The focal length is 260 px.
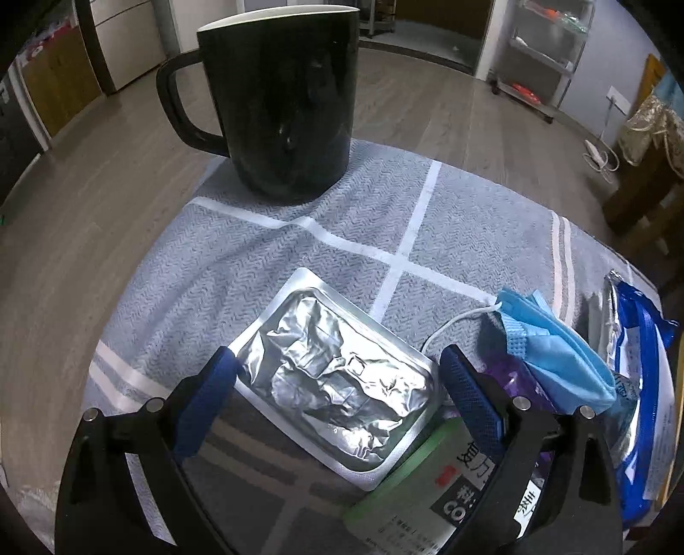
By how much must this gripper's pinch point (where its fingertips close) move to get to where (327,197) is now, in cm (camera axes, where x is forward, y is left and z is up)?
(3.0, 0.7, 8.7)

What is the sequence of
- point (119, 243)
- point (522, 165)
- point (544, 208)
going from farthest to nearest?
point (522, 165) > point (119, 243) > point (544, 208)

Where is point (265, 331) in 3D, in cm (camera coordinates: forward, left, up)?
(12.3, 3.6, -2.6)

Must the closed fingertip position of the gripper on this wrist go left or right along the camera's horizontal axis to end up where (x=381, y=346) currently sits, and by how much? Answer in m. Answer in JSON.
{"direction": "right", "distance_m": 0.021}

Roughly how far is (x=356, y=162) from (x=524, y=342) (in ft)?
0.517

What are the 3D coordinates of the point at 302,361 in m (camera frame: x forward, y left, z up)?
(0.119, 0.017, -0.038)

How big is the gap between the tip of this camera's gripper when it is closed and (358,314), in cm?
2.0

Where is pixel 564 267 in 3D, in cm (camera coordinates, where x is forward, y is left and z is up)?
(14.6, -17.3, 0.9)

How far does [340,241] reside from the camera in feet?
0.486

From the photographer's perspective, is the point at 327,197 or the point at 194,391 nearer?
the point at 194,391

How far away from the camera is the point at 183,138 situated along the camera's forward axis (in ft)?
0.442

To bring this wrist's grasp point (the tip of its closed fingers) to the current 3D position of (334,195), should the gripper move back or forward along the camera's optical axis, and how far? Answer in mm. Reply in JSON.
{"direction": "forward", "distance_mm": 30}

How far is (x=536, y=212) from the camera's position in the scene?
167 millimetres

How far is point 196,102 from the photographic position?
72.5 cm

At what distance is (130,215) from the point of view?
46.3 centimetres

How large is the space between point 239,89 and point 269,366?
0.426 ft

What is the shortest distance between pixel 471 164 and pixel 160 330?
67.8 cm

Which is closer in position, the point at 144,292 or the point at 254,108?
the point at 254,108

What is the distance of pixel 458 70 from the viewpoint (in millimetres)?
962

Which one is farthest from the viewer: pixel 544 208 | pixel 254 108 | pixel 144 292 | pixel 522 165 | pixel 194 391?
pixel 522 165

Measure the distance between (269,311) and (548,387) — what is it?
14.2 centimetres

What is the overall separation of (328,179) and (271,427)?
14.3 cm

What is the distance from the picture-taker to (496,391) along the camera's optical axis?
0.238ft

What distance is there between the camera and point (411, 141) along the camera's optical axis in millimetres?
572

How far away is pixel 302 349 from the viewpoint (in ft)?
0.397

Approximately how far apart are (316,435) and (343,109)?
16.4 centimetres

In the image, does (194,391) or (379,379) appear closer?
(194,391)
